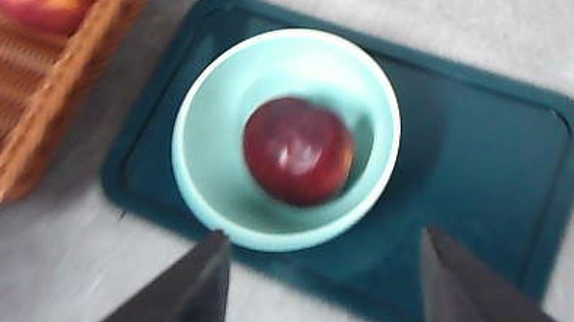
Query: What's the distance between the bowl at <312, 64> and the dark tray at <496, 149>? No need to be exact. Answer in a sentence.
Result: Taking depth into account, the bowl at <312, 64> and the dark tray at <496, 149> are 12 cm apart.
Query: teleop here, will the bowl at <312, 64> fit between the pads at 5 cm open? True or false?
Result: false
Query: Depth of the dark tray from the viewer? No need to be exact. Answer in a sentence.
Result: The z-distance from the camera to the dark tray is 38 cm.
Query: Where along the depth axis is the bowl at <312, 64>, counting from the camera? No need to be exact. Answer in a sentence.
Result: The estimated depth of the bowl at <312, 64> from the camera is 38 cm.
